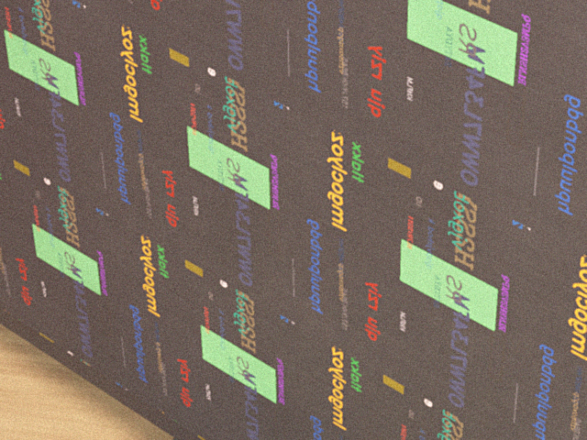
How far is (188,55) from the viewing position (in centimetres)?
57.6

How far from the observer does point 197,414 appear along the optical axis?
69.0 cm

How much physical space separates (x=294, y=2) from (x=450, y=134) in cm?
6.2

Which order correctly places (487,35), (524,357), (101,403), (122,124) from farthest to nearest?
(101,403), (122,124), (524,357), (487,35)

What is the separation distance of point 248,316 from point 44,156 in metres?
0.105

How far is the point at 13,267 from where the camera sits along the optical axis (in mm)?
731

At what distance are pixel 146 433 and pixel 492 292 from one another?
1.117ft

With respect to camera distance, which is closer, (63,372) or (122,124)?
(122,124)

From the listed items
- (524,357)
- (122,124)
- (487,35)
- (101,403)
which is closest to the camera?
(487,35)

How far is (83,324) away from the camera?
0.716m

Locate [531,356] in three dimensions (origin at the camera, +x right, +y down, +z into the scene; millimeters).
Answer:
(72, 41, 536)

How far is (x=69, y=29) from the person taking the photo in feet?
2.018

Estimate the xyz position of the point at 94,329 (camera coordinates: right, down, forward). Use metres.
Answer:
(-0.080, 0.044, 0.712)

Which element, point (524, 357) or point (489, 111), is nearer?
point (489, 111)

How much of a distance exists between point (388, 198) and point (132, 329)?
0.180 meters

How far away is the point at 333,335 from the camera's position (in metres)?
0.601

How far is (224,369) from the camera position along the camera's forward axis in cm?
66.0

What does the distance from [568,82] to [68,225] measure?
0.271 m

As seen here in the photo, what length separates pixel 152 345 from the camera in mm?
687

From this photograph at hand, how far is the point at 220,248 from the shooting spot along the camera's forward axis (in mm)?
621

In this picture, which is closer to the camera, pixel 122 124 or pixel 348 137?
pixel 348 137

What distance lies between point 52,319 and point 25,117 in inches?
4.08

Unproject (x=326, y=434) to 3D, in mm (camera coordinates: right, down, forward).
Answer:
(12, 77, 635)
